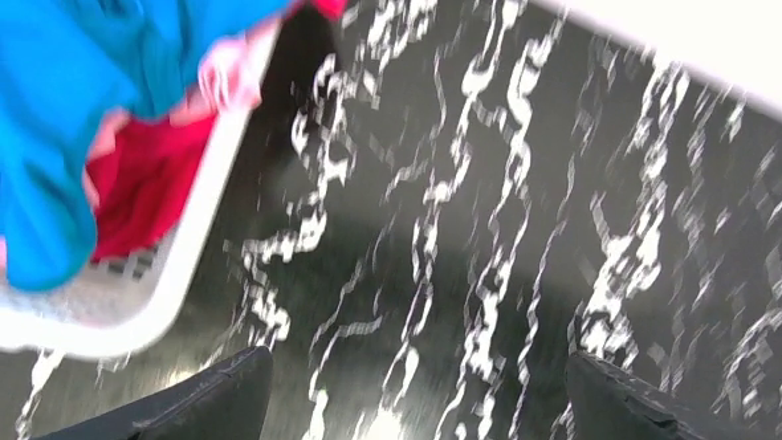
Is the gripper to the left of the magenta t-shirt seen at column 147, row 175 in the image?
no
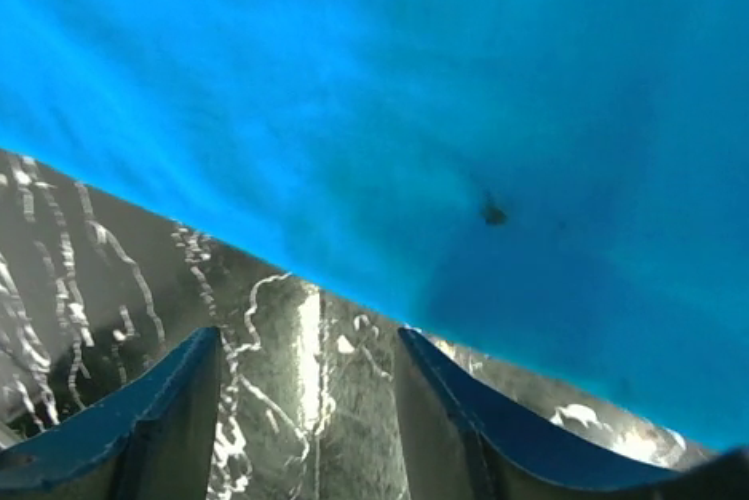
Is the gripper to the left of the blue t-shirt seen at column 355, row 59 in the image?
yes
